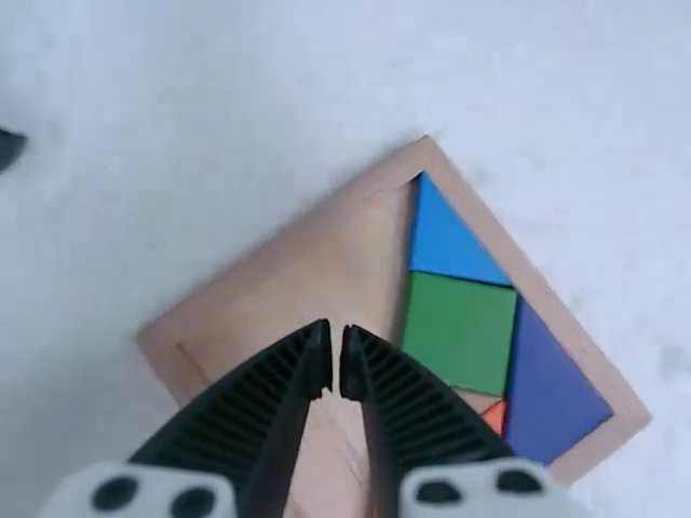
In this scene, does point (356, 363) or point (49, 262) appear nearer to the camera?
point (356, 363)

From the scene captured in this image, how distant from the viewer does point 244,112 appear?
162 mm

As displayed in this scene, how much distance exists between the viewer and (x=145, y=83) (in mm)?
161

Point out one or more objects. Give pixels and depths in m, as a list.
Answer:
- blue triangle [449, 239]: 0.153 m
- tray [282, 239]: 0.156 m
- green square [459, 329]: 0.151 m

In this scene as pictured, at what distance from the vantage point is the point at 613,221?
0.549ft

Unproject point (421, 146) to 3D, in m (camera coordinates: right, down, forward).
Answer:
(0.022, -0.038, 0.163)

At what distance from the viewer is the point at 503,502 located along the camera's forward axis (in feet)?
0.23

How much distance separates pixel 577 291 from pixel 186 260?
0.427ft

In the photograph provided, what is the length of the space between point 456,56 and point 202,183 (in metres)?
0.10

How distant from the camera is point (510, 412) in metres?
0.15

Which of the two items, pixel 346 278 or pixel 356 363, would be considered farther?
pixel 346 278

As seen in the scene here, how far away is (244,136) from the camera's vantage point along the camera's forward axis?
162 millimetres

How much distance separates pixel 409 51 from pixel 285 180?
62 millimetres

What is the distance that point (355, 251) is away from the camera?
0.16 m

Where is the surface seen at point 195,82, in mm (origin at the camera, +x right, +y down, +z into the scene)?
(-53, -59, 162)

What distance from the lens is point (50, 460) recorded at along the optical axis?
0.15m

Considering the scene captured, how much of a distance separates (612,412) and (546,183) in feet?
0.25
